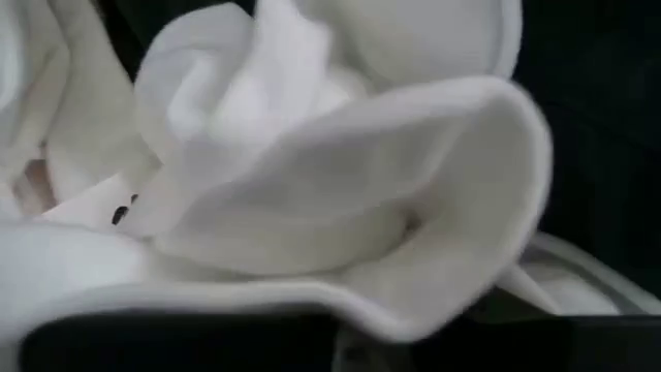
| depth of the point at x=139, y=326 | 3.5 cm |
| depth of the point at x=511, y=301 | 6.2 cm |
| depth of the point at x=72, y=346 | 3.5 cm |
